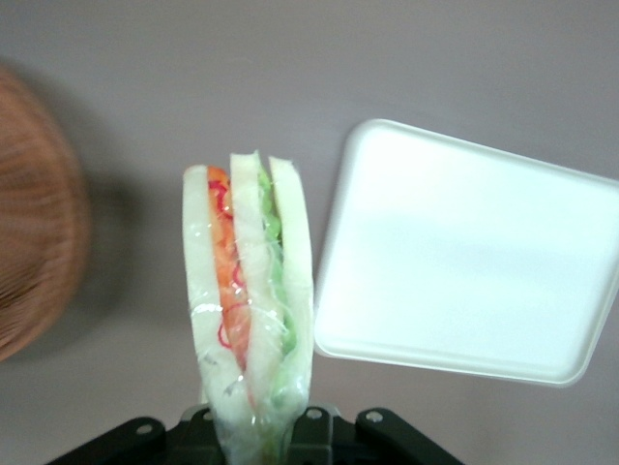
If you stretched a string from the point at <313, 374> straight to the can at <343, 262>, how long would it be? Write 'skip' for anything that's not in the picture.
skip
Work out how far the sandwich is from the camera's viewpoint. Write 'skip' for anything that's not in the picture.
The camera depth at the sandwich is 12.0cm.
Locate any tray with one point. Write 'skip' for anything that's not in the picture.
<464, 256>
